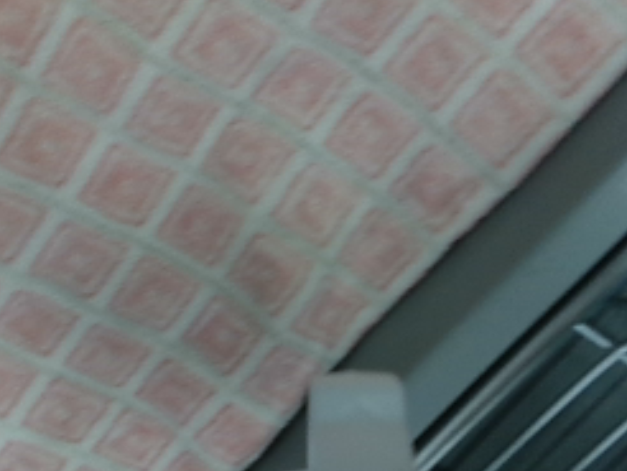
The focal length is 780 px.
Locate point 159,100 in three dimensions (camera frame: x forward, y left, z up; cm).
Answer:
(18.9, 3.7, 3.3)

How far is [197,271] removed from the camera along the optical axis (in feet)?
0.680

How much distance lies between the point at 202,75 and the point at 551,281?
0.097 meters

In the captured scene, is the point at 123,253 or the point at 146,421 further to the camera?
the point at 146,421

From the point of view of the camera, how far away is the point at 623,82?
7.45 inches

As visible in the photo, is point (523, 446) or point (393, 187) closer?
point (393, 187)

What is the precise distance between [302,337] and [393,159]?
2.13 inches

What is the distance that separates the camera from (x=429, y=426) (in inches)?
8.15

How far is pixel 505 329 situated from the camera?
0.639 ft

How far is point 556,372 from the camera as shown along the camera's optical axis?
0.309m

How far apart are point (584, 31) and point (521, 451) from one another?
0.199 m

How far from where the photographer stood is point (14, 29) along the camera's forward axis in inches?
6.96

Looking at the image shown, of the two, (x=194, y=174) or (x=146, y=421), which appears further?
(x=146, y=421)

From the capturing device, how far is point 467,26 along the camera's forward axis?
18.6 centimetres

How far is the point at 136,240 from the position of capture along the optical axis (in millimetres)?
203

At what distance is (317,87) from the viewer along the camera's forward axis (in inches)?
7.53

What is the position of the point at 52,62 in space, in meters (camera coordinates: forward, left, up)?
(0.181, 0.060, 0.040)

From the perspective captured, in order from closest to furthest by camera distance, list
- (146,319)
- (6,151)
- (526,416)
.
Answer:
(6,151) < (146,319) < (526,416)

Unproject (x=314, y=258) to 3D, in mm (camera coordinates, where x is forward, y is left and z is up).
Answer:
(205, 0, -6)

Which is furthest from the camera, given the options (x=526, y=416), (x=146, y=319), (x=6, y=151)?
(x=526, y=416)

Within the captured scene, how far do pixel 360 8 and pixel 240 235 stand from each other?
64 millimetres

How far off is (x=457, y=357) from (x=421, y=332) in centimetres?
1.2

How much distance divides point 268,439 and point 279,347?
0.104ft
